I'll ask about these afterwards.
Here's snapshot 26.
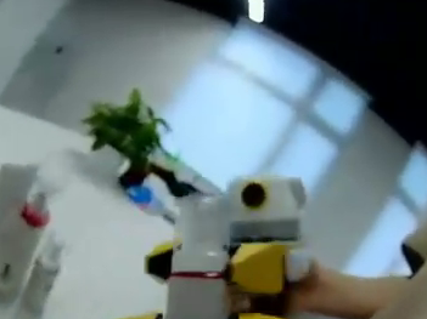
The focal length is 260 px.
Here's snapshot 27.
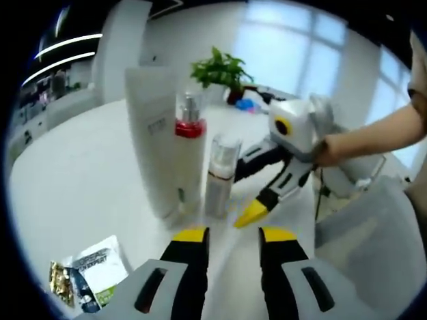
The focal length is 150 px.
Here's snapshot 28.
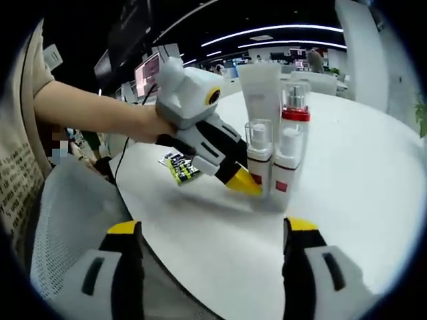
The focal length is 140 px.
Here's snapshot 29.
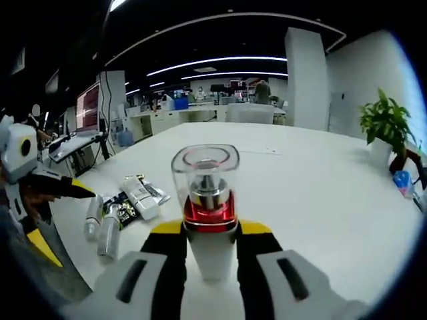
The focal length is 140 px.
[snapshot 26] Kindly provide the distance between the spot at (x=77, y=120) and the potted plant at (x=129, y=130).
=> Estimated: 1856 mm.
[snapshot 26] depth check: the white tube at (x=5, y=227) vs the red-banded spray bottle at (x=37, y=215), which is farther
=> The red-banded spray bottle.
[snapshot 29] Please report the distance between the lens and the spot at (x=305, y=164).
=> Somewhere near 387 mm.
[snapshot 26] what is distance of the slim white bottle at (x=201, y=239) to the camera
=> It's 109 mm away.
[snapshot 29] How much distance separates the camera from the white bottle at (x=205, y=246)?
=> It's 91 mm away.
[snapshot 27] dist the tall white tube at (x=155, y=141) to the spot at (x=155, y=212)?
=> Straight line: 91 mm.
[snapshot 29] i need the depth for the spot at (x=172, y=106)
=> 2811 mm from the camera.
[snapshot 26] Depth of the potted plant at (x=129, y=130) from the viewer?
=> The potted plant at (x=129, y=130) sits about 1016 mm away.
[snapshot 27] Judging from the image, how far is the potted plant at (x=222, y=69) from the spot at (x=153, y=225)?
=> roughly 880 mm
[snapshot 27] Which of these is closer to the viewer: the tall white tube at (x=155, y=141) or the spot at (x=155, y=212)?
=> Pretty sure it's the tall white tube at (x=155, y=141).
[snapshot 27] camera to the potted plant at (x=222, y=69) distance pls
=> It's about 766 mm away.
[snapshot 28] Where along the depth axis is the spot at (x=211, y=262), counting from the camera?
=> The spot at (x=211, y=262) sits about 137 mm away.
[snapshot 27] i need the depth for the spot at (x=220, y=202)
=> 178 mm, roughly.
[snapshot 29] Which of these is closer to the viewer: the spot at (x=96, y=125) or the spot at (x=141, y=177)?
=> The spot at (x=141, y=177) is closer.
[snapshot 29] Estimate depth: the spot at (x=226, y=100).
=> Approximately 3700 mm.
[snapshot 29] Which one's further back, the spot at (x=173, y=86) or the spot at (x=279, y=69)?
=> The spot at (x=173, y=86), it's more distant.
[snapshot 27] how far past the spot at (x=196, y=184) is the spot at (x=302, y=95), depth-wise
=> 1463 mm.
